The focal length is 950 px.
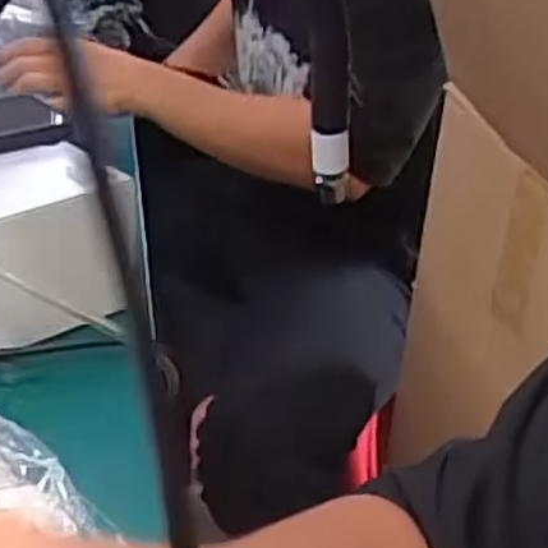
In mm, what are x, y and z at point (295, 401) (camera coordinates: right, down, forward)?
(21, 126, 932)

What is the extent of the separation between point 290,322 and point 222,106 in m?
0.230

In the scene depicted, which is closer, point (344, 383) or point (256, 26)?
point (344, 383)

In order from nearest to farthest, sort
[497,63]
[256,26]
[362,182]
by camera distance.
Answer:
[497,63]
[362,182]
[256,26]

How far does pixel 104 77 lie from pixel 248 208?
24.7 centimetres

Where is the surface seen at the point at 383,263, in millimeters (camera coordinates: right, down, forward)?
(120, -10, 1051)

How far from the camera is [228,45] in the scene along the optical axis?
49.58 inches

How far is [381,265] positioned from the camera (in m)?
1.050

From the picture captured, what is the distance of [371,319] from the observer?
38.72 inches

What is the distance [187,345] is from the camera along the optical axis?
93.3cm

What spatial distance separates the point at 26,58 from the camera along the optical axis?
2.965ft

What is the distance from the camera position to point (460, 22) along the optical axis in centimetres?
71.6

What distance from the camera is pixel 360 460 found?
0.933 meters

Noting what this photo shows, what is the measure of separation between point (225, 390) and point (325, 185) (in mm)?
273

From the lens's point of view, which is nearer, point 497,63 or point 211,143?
point 497,63

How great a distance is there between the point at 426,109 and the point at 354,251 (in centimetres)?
20.7

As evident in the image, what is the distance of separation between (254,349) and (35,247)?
0.392m

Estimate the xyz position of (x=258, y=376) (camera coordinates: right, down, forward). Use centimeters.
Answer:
(-1.5, 10.1, 93.3)

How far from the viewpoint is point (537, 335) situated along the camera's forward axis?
66.9cm

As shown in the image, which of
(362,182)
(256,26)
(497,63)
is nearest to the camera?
(497,63)

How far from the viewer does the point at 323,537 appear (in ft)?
1.057

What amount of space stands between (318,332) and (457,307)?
220 millimetres
